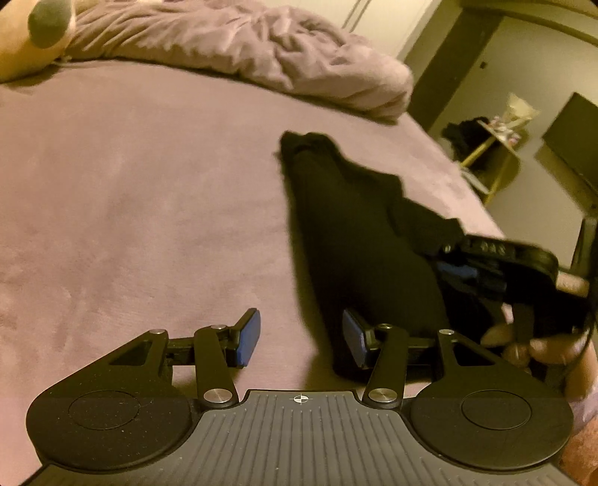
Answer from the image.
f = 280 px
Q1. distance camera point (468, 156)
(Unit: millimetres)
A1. 1881 millimetres

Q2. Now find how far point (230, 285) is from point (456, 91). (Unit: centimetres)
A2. 347.2 centimetres

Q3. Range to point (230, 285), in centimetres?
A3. 19.3 centimetres

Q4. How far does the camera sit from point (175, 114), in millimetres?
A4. 332 millimetres

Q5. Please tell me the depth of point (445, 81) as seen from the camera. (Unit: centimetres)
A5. 267.0 centimetres

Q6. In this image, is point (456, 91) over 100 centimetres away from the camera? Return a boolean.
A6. true

